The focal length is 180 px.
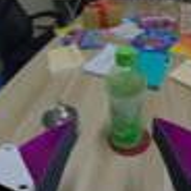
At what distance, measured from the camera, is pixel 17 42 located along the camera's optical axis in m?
1.685

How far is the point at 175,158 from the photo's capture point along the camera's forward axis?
9.8cm

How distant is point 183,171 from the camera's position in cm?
8.3

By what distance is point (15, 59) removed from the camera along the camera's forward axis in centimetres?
160.4

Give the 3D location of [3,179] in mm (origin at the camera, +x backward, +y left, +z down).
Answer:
(-75, 47, 46)

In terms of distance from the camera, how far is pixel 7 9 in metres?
1.550

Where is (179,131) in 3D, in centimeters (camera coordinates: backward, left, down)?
(-12.2, -6.0, 3.0)

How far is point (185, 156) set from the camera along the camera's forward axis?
95 millimetres

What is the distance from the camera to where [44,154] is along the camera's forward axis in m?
0.106

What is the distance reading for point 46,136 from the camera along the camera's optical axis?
0.127 m

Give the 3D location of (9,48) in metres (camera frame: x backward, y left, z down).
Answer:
(-1.691, 0.907, -0.431)

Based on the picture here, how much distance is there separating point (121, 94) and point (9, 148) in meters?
0.161

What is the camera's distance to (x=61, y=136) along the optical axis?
12.9cm
